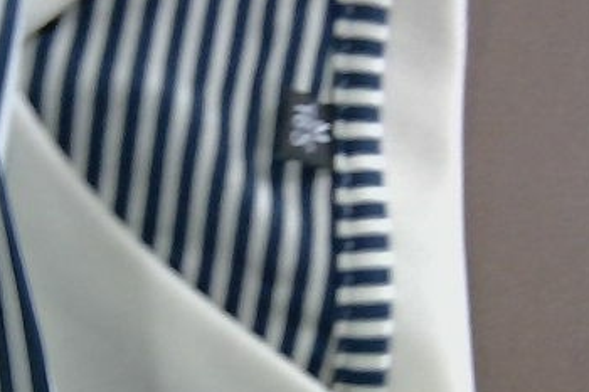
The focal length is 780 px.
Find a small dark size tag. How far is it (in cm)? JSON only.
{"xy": [302, 138], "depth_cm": 15.3}
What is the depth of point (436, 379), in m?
0.15
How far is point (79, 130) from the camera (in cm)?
14.6
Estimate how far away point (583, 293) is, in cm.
17.9
